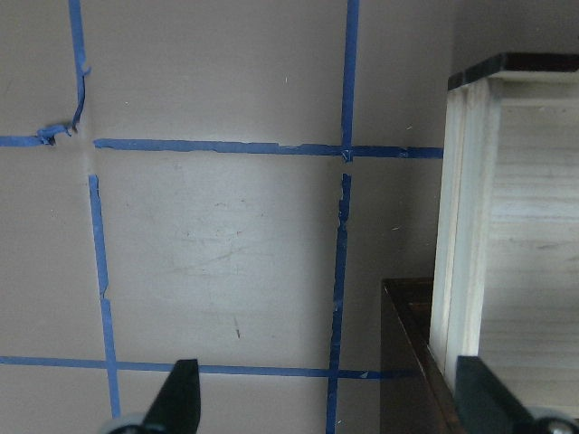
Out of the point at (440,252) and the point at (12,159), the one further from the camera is the point at (12,159).
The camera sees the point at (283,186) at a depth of 40.0 cm.
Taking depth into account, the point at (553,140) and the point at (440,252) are 10.2 cm apart.
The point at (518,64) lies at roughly 20.0 cm from the camera.
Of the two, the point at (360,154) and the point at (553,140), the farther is the point at (360,154).
